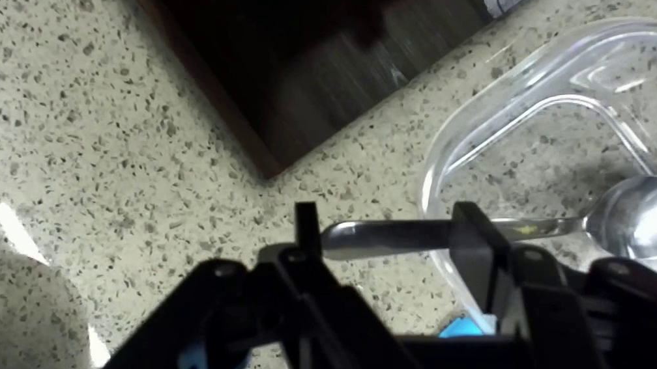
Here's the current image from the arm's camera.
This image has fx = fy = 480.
depth of the spot at (51, 17):
23.7 centimetres
measured distance the spot at (51, 17) to the spot at (12, 209):
10.0 centimetres
the spot at (330, 32) vs the spot at (395, 166) closest:
the spot at (395, 166)
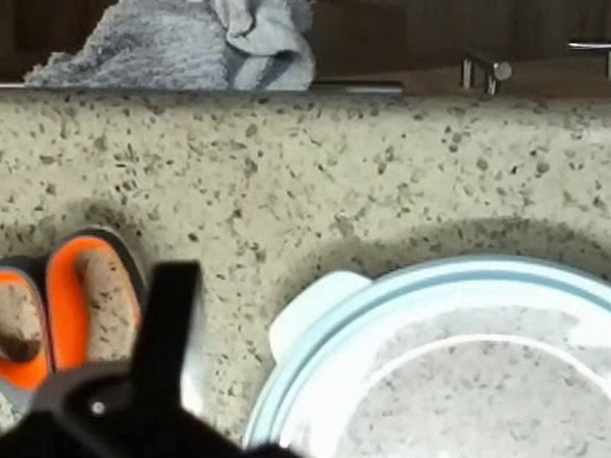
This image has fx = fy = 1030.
depth of the spot at (80, 63):
44.5 centimetres
measured distance the spot at (21, 28) to the spot at (500, 31):
56.2 centimetres
the spot at (110, 163) vs the spot at (500, 31) closest:
the spot at (110, 163)
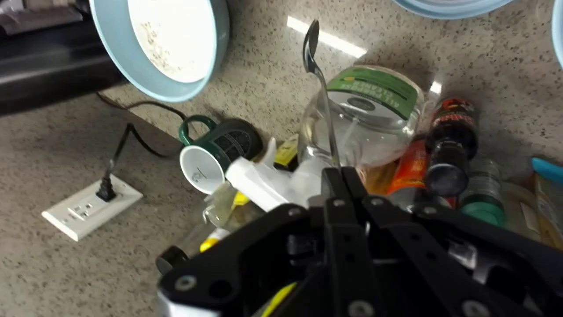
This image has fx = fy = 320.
depth of the spot at (56, 205):
47.0 centimetres
measured distance the spot at (315, 265) to the spot at (0, 138):
65.6 centimetres
the spot at (396, 140) vs the spot at (324, 179) closest:
the spot at (324, 179)
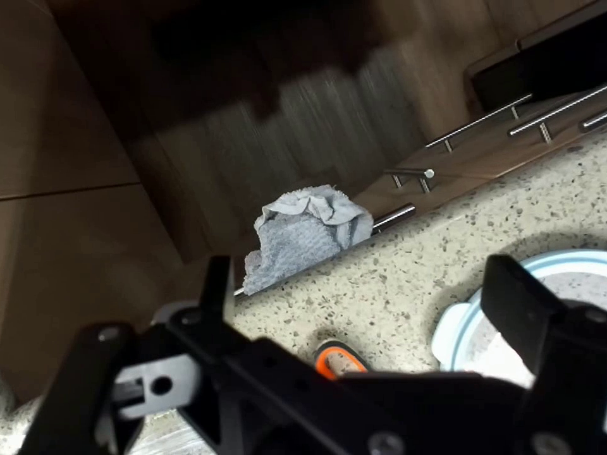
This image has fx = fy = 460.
depth of the spot at (139, 244):
85.8 centimetres
measured distance the spot at (238, 141) to the spot at (139, 244):
40.9 centimetres
the spot at (107, 339) vs the spot at (33, 36) closest:
the spot at (107, 339)
